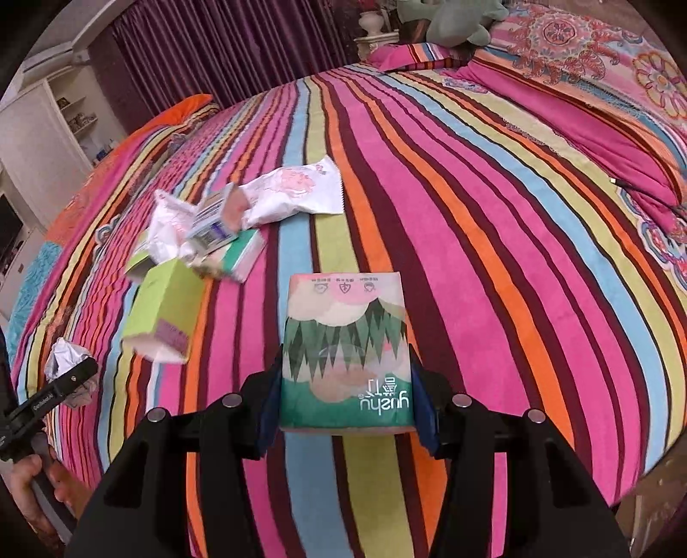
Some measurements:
The real-world width of the green tissue pack at (346,348) is close to 51 mm.
For the pink-printed white wrapper at (292,193) versus the green tissue pack at (346,348), closer to the camera is the green tissue pack.
The distance from the camera to the green box at (165,305) is 187 mm.
